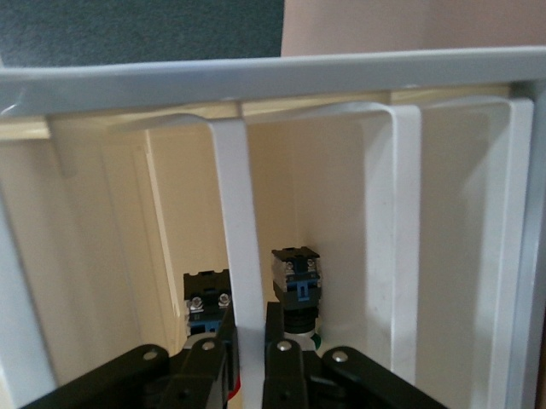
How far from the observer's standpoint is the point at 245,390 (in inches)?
5.42

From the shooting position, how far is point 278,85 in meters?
0.113

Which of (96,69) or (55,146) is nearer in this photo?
(96,69)

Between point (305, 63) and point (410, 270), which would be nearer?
point (305, 63)

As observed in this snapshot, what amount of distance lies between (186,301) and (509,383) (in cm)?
19.4

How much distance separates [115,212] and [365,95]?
16.6 cm

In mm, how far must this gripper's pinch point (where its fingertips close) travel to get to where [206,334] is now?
39

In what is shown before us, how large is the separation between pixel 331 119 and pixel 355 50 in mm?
184

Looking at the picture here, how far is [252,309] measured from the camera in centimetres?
13.0

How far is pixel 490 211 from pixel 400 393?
12.2cm

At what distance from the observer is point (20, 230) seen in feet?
0.357

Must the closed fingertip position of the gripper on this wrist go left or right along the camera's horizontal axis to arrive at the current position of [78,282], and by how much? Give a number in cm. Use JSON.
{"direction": "left", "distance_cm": 7.7}

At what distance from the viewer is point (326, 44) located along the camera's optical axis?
0.395 metres

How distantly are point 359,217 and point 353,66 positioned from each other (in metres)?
0.078

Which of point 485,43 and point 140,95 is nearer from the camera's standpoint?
point 140,95

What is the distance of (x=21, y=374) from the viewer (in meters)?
0.113

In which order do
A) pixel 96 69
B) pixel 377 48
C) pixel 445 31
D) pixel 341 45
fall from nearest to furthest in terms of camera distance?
pixel 96 69, pixel 445 31, pixel 377 48, pixel 341 45

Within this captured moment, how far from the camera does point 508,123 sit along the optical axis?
15.7 centimetres

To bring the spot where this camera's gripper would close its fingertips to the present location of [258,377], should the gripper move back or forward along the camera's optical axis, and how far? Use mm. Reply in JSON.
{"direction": "back", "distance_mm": 27}

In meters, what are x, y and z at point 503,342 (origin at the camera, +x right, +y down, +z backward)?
(0.124, 0.073, -0.178)

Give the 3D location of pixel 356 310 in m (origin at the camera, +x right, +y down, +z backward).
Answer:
(0.046, 0.058, -0.188)

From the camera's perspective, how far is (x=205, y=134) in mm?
317

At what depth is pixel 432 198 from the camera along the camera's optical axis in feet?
0.681

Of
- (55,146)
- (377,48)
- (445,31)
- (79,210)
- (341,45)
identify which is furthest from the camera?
(341,45)

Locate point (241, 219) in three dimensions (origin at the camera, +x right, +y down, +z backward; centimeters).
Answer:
(-1.2, 0.4, -12.1)

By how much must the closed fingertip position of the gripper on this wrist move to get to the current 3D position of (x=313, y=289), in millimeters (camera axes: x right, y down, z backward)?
(38, -3, -77)

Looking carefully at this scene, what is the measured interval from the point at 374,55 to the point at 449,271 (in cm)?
14.7
